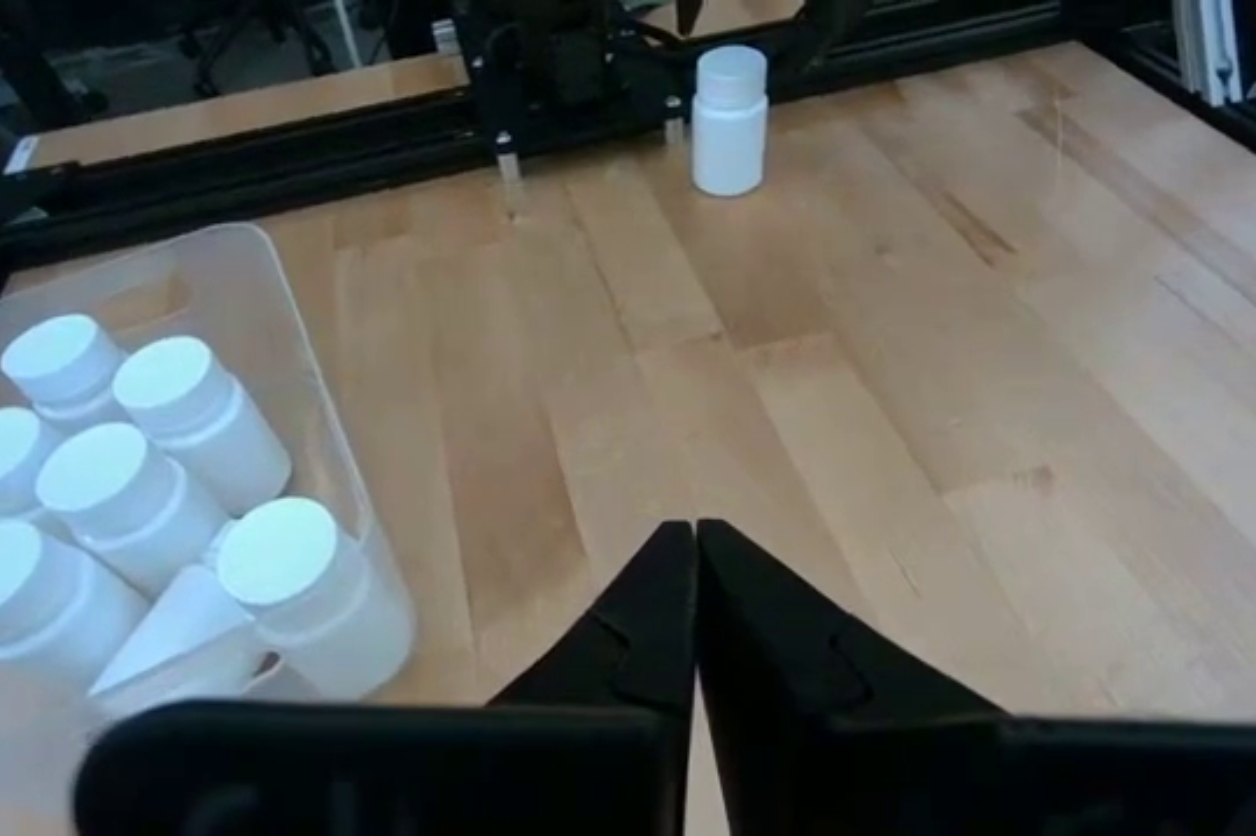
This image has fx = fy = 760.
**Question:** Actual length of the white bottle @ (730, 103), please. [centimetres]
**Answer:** 7.5cm

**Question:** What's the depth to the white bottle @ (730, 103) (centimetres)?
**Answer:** 39.3cm

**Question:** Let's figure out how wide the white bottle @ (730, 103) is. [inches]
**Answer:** 1.5in

